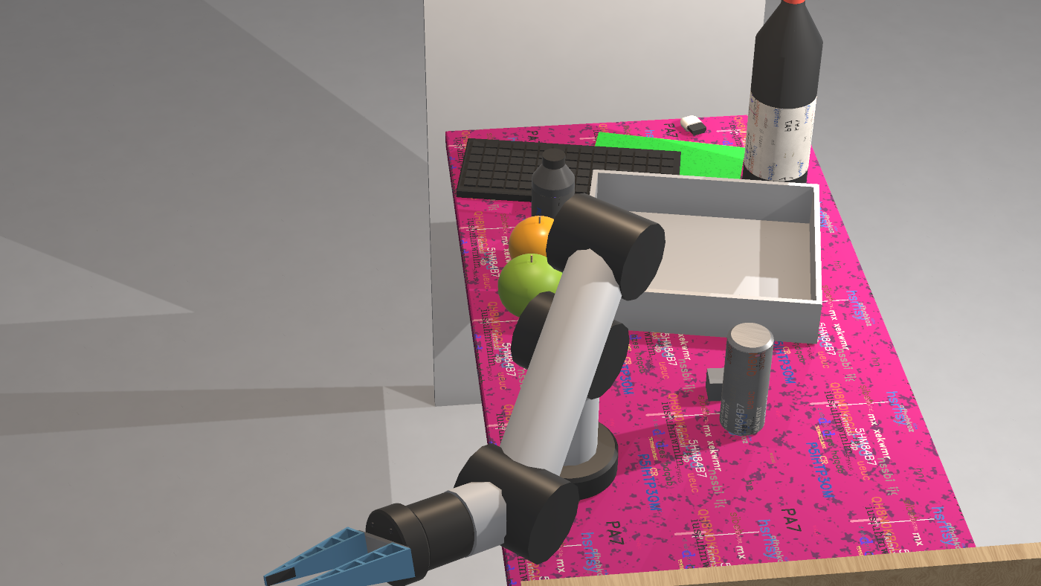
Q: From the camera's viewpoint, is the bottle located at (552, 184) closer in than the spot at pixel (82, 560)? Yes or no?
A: Yes.
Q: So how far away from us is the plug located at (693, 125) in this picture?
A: 2.74 metres.
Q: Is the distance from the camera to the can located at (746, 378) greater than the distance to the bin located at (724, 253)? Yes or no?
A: No.
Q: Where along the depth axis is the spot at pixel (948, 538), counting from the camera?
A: 2.11 metres.
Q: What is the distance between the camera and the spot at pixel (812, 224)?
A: 2.51 metres.
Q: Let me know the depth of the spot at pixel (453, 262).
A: 3.26 metres.
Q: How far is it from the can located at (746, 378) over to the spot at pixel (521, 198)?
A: 0.54 metres.
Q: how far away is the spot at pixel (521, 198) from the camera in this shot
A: 2.60 metres.
